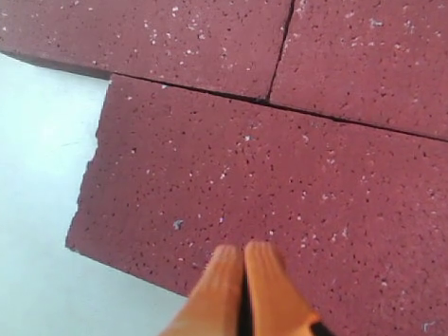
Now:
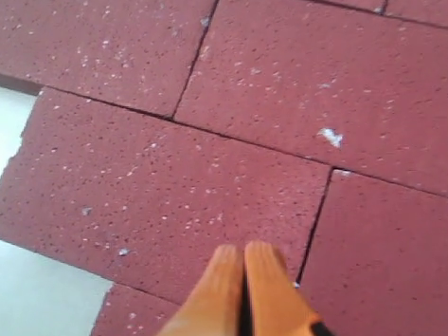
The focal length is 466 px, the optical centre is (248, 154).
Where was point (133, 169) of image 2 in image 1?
[225, 170]
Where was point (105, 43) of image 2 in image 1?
[175, 10]
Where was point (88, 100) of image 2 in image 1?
[163, 86]
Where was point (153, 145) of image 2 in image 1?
[247, 138]
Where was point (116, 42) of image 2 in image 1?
[187, 7]
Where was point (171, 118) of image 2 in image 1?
[266, 100]
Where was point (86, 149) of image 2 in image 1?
[169, 149]
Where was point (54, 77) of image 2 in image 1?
[122, 61]
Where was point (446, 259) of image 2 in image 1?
out of view
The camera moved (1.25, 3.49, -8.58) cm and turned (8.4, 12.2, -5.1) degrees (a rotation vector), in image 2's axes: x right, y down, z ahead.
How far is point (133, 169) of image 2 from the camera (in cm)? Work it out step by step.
Same point in image 1: (225, 170)
Lens distortion: small
Without the rotation = (225, 170) rotated by (-8.4, -12.2, 5.1) degrees = (117, 234)
Parallax in y = 234 - 169 = 65 px
Pixels from centre = 234 - 154 = 80 px
Depth = (focal length * move down - pixels from centre * move ahead) / parallax = (466 * 3.49 - 80 * (-8.58)) / 65 = (1626.34 - (-686.4)) / 65 = 2312.74 / 65 = 35.6 cm
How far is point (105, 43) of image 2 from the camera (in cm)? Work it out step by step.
Same point in image 1: (175, 10)
Lens distortion: small
Without the rotation = (175, 10) rotated by (-8.4, -12.2, 5.1) degrees = (83, 66)
Parallax in y = 66 - 43 = 23 px
Pixels from centre = 66 - 154 = -88 px
Depth = (focal length * move down - pixels from centre * move ahead) / parallax = (466 * 3.49 - (-88) * (-8.58)) / 23 = (1626.34 - 755.04) / 23 = 871.3 / 23 = 37.9 cm
